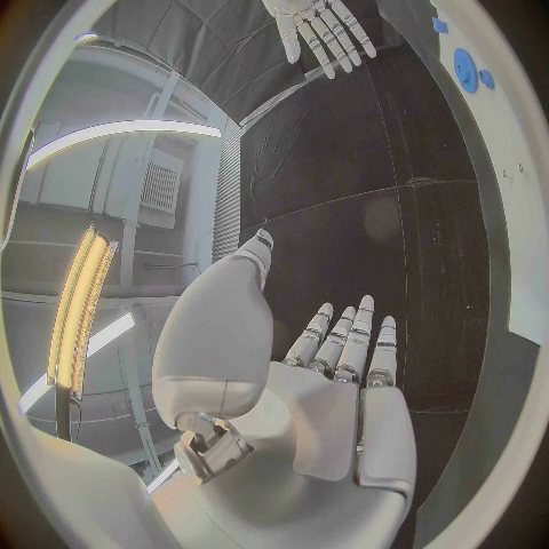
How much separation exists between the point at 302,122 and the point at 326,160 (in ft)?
1.032

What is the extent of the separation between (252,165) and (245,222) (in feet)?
1.227

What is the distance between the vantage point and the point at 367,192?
55.3 centimetres

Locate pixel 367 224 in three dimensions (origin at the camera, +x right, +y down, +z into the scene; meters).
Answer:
(0.372, -0.171, 0.557)

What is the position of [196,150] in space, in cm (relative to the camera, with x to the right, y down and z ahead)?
(-126.7, -158.8, 192.7)

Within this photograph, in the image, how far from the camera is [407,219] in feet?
1.466

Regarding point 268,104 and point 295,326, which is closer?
point 295,326

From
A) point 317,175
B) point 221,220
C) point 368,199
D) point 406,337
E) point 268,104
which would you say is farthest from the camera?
point 221,220

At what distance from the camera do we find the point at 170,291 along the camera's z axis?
5.586 ft

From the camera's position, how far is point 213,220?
4.902 ft

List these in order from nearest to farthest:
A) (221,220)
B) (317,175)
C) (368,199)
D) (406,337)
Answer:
(406,337)
(368,199)
(317,175)
(221,220)

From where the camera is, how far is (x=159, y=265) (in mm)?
1604

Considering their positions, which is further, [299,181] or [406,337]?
[299,181]

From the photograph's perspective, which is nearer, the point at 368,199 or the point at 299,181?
the point at 368,199

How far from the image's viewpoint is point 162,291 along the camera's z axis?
161.2 centimetres

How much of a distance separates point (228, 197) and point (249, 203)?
0.370m

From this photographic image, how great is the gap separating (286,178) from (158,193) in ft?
5.779

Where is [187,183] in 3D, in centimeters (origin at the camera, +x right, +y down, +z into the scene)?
(-130.6, -108.5, 187.2)

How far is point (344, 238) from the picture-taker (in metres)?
0.623

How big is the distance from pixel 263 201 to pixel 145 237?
155.0 cm

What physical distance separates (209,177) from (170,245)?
870 millimetres

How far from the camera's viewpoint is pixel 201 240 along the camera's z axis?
1.604m

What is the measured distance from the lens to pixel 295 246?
792 millimetres
